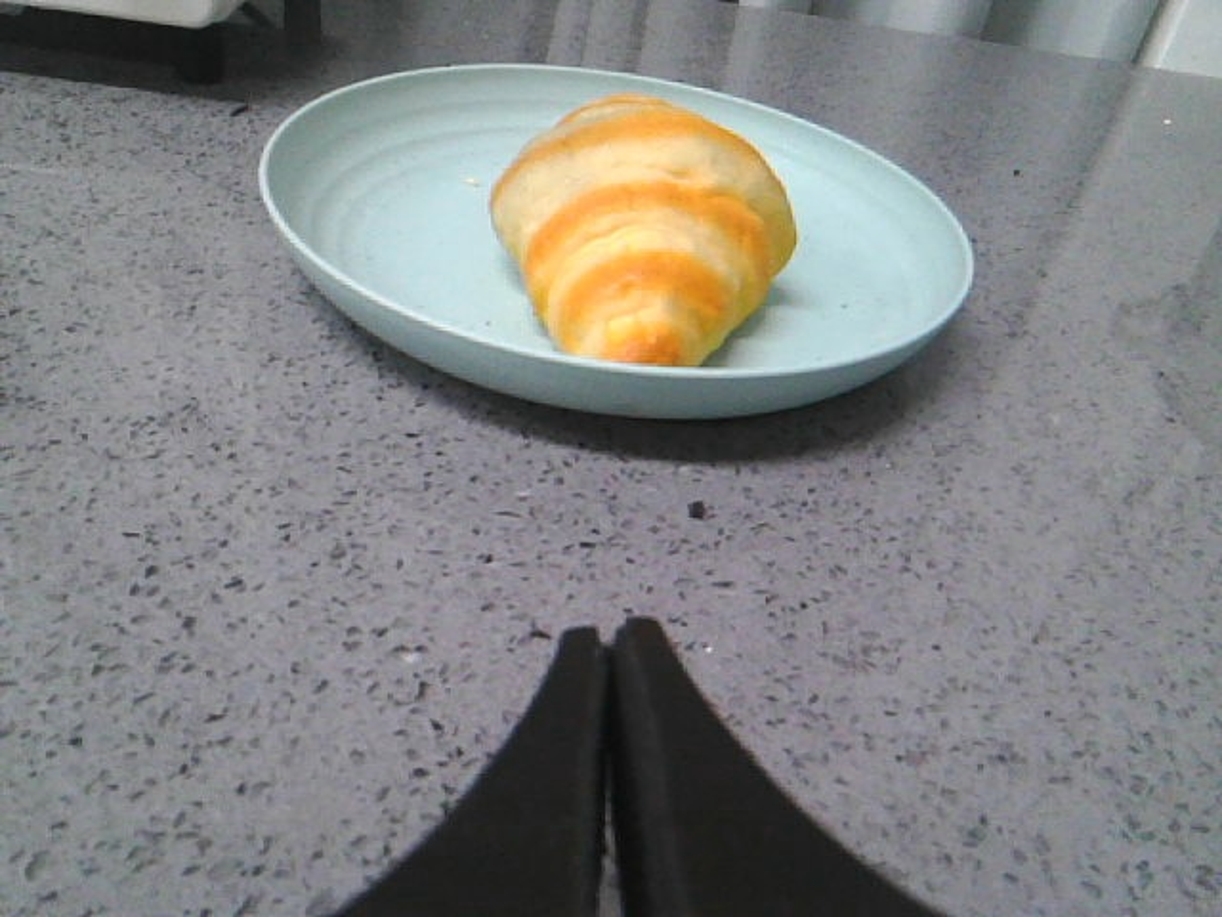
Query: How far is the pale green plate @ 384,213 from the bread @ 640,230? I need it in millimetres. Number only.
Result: 103
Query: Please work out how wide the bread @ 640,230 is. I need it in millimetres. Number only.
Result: 76
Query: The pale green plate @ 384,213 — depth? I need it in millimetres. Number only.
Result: 293
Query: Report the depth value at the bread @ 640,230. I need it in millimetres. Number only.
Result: 230
